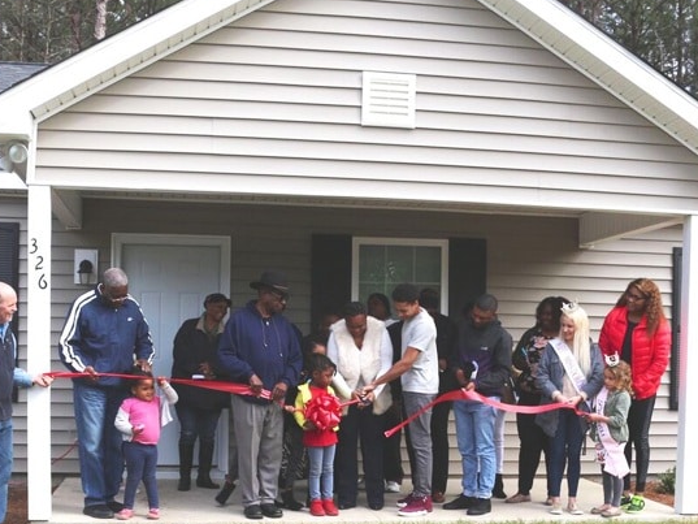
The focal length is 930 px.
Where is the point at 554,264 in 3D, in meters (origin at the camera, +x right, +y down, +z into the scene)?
(2.00, 0.03, 9.06)

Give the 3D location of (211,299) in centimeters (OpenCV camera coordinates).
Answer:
(-112, 31, 758)

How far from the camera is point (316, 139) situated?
6.57 m

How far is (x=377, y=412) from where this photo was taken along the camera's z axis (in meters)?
6.94

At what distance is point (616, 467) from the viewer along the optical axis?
684cm

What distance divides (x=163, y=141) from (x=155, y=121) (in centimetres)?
14

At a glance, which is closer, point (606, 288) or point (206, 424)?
point (206, 424)

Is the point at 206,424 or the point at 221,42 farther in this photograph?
the point at 206,424

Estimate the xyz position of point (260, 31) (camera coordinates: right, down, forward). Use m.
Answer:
(-0.62, -1.60, 6.52)

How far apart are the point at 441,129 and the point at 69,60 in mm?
2582

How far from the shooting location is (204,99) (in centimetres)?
646

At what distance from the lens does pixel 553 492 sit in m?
7.04

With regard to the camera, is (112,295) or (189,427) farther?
(189,427)

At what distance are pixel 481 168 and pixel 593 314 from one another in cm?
305

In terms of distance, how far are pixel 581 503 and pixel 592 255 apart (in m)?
2.67

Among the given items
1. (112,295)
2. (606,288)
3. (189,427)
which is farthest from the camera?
(606,288)

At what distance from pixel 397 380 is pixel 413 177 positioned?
1.65 meters

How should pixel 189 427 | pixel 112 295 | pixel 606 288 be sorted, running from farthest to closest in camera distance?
pixel 606 288, pixel 189 427, pixel 112 295

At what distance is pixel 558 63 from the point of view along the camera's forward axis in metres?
6.85

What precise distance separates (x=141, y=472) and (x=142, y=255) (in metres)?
2.52

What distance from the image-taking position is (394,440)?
25.2 feet

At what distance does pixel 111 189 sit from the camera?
640 cm

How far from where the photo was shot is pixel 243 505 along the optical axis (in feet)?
22.3
